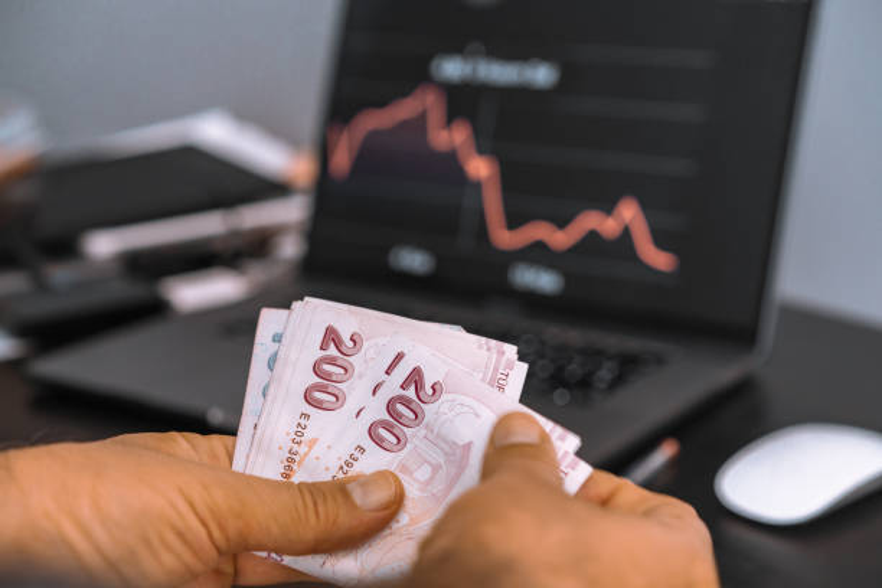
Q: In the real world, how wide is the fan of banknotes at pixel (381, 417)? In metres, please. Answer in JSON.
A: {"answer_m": 0.125}
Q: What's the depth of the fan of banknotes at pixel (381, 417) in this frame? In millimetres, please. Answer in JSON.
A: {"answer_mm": 446}
